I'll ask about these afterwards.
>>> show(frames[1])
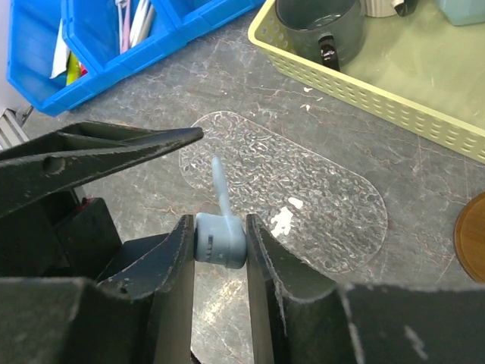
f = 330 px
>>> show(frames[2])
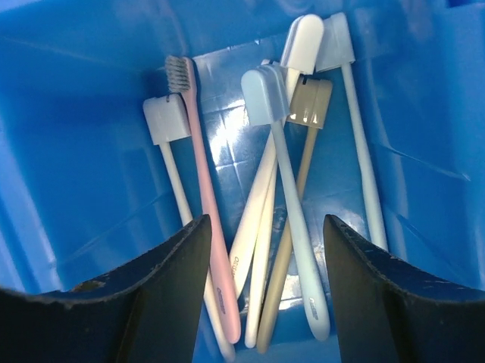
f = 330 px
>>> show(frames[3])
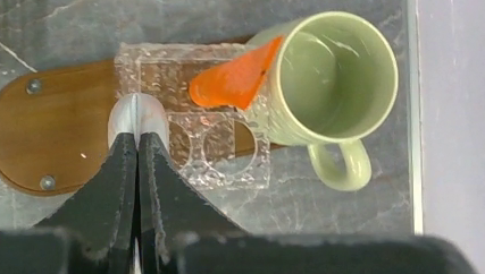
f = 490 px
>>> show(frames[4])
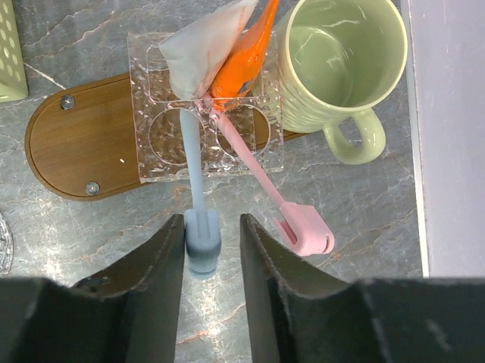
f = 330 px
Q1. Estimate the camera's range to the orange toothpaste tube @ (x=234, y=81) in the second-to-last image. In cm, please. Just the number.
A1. 30.2

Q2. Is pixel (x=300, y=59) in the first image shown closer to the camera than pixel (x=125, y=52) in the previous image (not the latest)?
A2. yes

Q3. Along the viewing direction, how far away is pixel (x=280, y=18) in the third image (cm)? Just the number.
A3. 46.3

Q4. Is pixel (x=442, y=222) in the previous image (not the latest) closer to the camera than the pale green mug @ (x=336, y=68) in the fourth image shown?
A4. no

